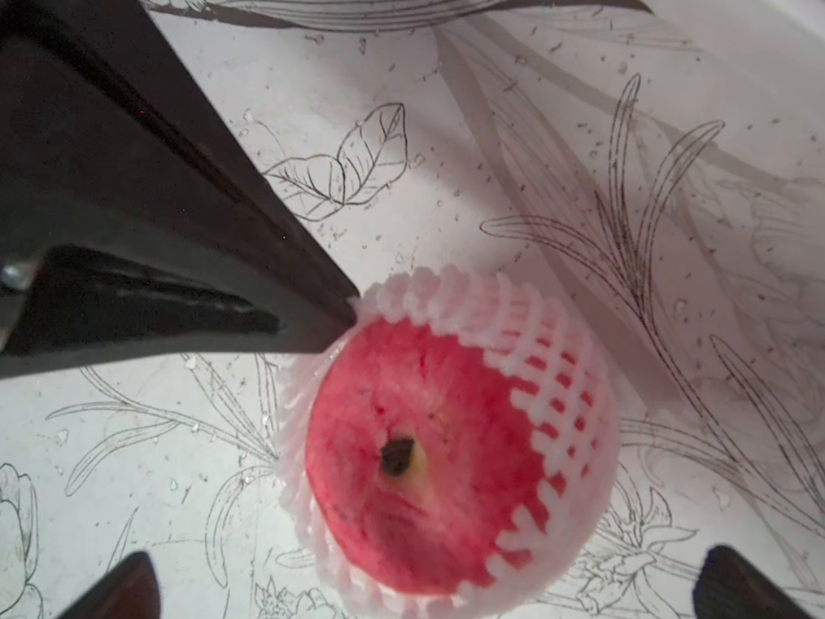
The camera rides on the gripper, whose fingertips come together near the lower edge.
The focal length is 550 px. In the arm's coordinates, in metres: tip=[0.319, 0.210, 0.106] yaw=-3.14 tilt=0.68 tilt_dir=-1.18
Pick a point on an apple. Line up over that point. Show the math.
Apple: pixel (418, 469)
Where the gripper would land: (457, 549)
Error right in the image ≈ -0.009 m
Error up in the image ≈ 0.014 m
Image right, in the arm's axes = (cos(yaw), sin(yaw)) = (cos(-3.14), sin(-3.14)) = (-1.000, -0.002)
Image up, in the arm's axes = (-sin(yaw), cos(yaw)) = (0.002, -1.000)
Move = error right × image right + error up × image up = -0.009 × (-1.000, -0.002) + 0.014 × (0.002, -1.000) = (0.009, -0.014) m
Goal = tip + move = (0.319, 0.210) + (0.009, -0.014) = (0.328, 0.196) m
Distance to move = √(0.009² + (-0.014)²) = 0.017 m
Lined up already (within 0.02 m)? 0.017 < 0.02, so yes
